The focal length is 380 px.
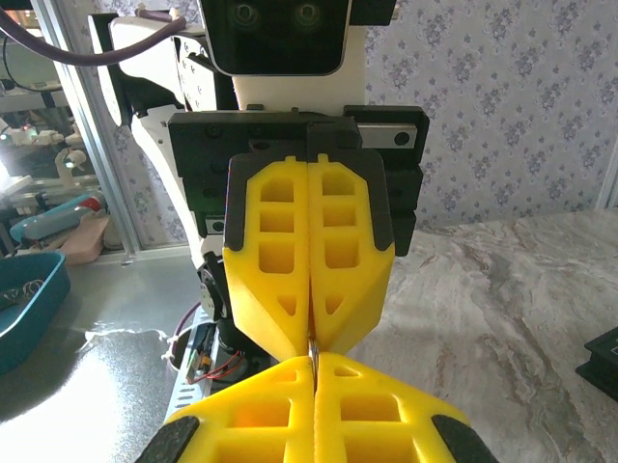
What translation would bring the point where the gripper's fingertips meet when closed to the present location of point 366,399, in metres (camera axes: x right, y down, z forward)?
(0.010, -0.003, -0.021)

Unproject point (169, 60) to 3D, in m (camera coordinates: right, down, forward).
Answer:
(-0.113, -0.138, 0.301)

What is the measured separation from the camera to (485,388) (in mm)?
424

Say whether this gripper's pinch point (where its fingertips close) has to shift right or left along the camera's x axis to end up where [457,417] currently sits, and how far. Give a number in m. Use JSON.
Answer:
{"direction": "right", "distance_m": 0.024}

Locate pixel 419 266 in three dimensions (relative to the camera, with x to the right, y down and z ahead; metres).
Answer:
(0.186, 0.059, 0.642)

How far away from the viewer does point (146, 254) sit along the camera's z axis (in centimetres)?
76.4

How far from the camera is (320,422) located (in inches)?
2.44

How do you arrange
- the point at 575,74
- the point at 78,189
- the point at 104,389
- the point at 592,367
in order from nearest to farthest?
the point at 592,367
the point at 104,389
the point at 575,74
the point at 78,189

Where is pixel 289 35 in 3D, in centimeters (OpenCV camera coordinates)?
(-0.6, -5.9, 11.3)

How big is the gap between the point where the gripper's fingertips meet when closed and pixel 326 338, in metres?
0.010

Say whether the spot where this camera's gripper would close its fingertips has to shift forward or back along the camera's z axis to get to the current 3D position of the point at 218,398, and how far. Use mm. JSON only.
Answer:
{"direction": "back", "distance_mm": 23}

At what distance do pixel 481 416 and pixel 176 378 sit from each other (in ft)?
1.184

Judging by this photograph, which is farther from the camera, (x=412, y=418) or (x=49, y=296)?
(x=49, y=296)

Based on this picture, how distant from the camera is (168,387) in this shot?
467 mm

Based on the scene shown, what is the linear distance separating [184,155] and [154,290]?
566 mm

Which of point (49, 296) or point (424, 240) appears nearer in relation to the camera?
point (49, 296)

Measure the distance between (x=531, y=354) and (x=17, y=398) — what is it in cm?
64.1

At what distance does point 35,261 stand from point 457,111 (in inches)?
32.18

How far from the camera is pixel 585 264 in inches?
23.90

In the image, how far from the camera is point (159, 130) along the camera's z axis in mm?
442

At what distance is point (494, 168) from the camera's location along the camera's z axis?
0.768m

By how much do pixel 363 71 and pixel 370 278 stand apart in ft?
0.275

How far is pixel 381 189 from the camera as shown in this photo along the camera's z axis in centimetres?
12.1

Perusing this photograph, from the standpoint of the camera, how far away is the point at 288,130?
14.0 cm

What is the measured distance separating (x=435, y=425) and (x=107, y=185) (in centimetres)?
77.7

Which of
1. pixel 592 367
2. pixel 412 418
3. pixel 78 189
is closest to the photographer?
pixel 412 418

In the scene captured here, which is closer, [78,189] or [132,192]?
[132,192]
